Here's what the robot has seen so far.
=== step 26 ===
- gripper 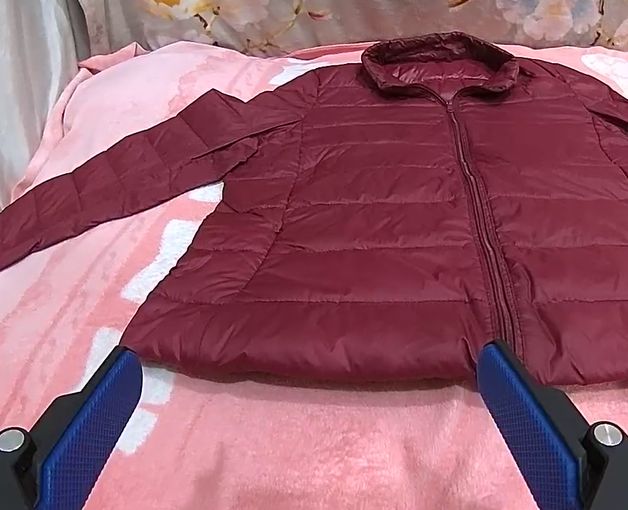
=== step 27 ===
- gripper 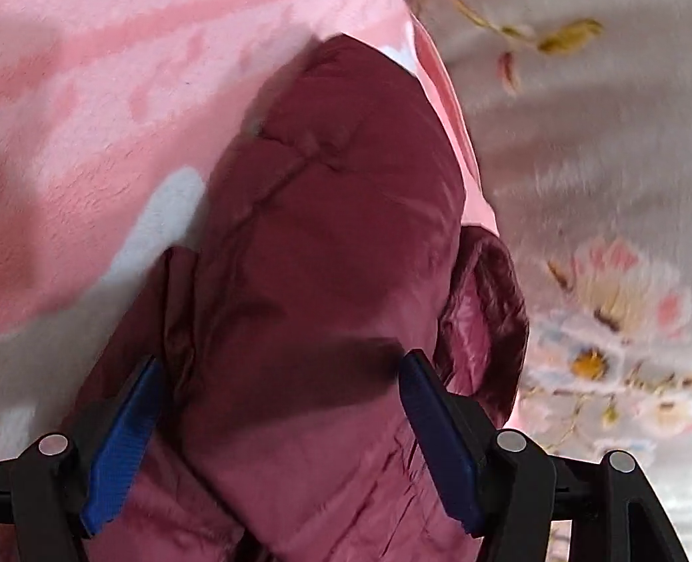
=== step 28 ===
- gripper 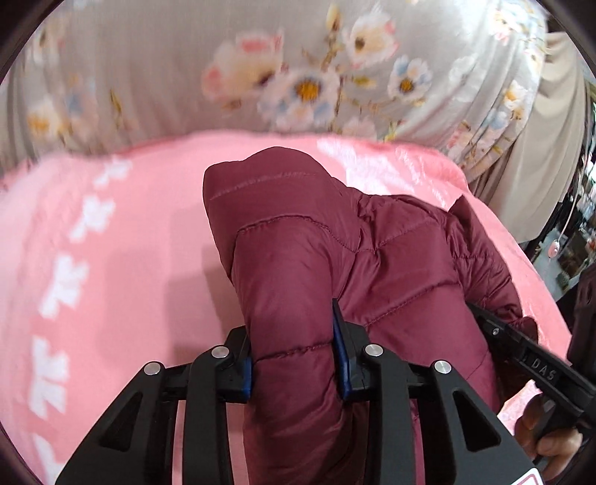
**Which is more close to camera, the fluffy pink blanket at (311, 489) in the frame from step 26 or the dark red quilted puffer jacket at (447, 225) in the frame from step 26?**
The fluffy pink blanket.

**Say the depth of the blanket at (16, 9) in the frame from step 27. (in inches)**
Around 2.7 in.

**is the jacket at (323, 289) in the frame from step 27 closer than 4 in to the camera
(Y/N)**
N

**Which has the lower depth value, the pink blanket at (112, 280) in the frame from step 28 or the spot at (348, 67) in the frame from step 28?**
The pink blanket at (112, 280) in the frame from step 28 is the nearer one.

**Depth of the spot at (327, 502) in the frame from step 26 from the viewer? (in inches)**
The depth is 7.8 in.

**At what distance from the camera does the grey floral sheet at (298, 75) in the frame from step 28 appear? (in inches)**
It's 16.9 in away.

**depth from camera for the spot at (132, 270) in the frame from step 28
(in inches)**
Approximately 10.3 in.

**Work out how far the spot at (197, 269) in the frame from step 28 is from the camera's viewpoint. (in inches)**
That's 11.2 in.

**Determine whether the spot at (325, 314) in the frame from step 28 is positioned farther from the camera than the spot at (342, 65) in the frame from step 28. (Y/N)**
N

